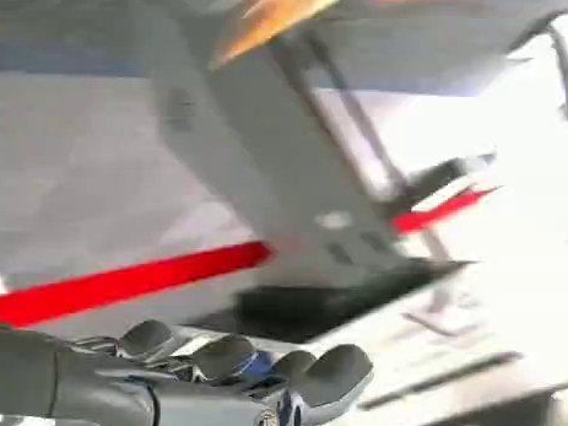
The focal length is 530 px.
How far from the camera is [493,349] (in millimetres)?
4944

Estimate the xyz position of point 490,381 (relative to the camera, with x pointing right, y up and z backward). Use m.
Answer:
(1.829, -1.521, -4.979)

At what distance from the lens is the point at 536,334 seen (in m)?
4.729

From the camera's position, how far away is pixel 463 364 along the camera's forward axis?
16.760ft

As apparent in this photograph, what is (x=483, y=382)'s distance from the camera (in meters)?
5.008

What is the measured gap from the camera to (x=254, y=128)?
98.2 cm

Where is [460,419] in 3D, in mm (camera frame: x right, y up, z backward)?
(1643, -1952, -5164)

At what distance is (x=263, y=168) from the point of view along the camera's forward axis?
0.943m

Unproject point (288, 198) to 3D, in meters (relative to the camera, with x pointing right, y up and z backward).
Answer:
(0.005, 0.025, -0.933)

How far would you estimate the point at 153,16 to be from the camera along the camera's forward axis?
42.11 inches

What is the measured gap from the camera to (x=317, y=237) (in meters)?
0.916

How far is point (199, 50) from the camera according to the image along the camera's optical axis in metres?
1.014
